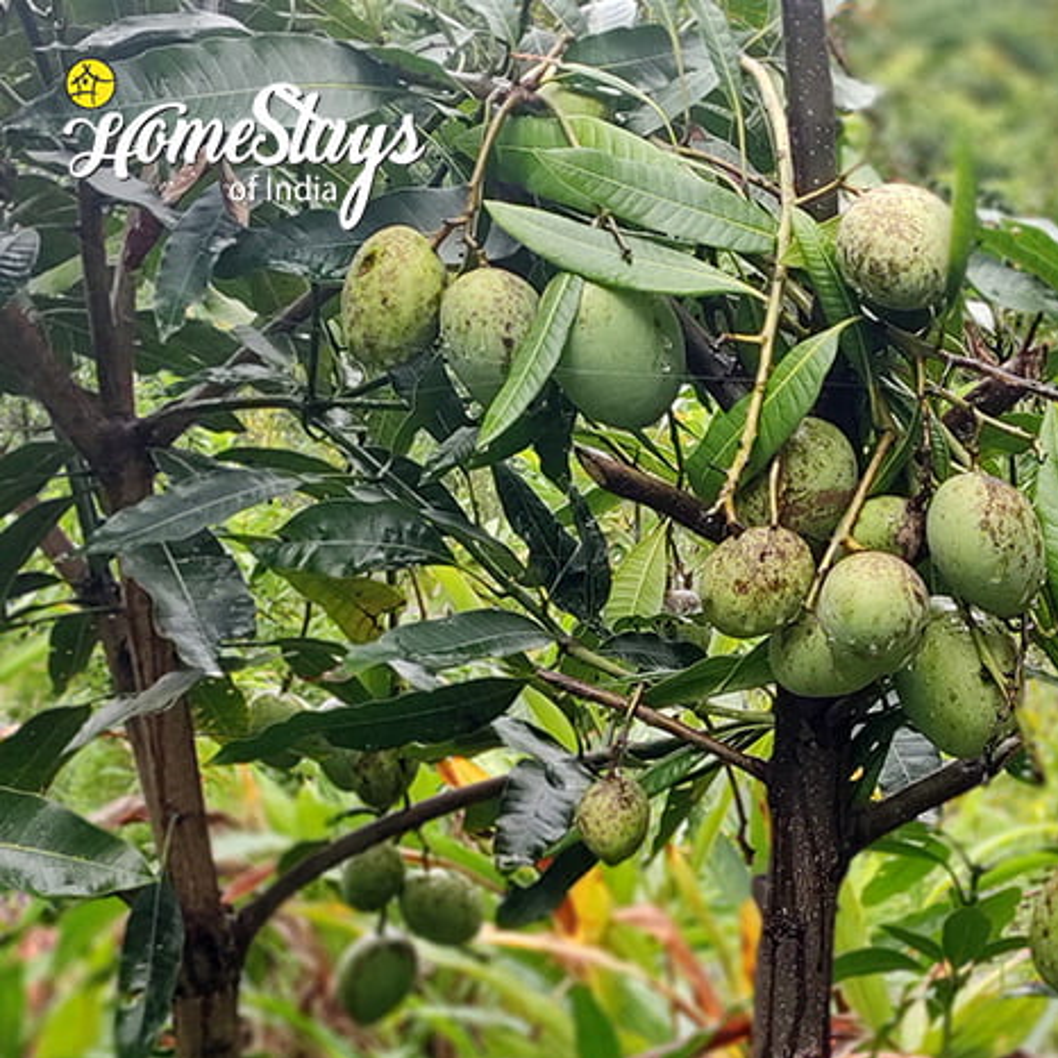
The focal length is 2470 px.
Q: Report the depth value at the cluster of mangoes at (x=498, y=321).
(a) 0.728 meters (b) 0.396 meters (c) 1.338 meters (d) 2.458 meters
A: c
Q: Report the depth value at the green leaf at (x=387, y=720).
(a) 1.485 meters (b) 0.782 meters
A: a
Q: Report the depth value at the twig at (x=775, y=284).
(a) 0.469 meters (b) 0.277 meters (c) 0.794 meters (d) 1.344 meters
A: d
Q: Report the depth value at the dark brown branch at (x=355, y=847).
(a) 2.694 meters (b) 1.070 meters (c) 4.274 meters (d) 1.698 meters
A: d
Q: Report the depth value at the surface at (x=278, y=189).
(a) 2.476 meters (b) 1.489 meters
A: b
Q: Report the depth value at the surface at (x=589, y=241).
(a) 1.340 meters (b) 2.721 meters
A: a
